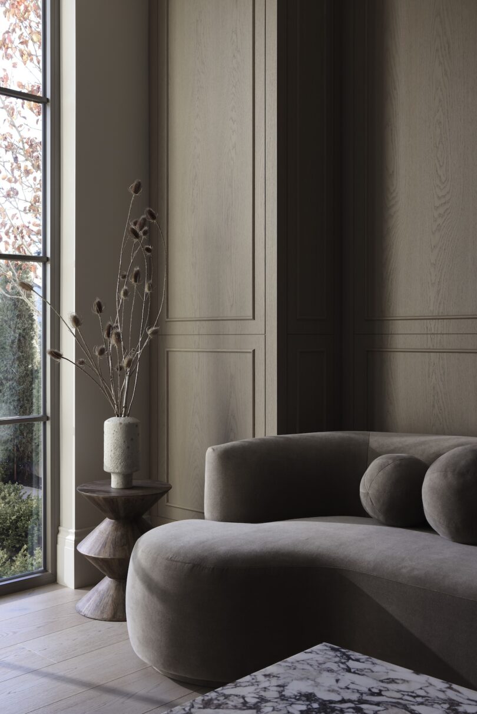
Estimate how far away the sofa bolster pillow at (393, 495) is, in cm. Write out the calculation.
Edges: (394, 454), (394, 527)
Physical span ≈ 26.9 cm
Span in pixels = 527 - 454 = 73 px
Focal length ≈ 740 px
Depth = focal length * physical span / span in pixels = 740 * 26.9 / 73 = 272.7 cm
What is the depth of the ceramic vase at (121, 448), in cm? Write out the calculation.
Edges: (120, 417), (120, 489)
Physical span ≈ 31.3 cm
Span in pixels = 489 - 417 = 72 px
Depth = focal length * physical span / span in pixels = 740 * 31.3 / 72 = 321.7 cm
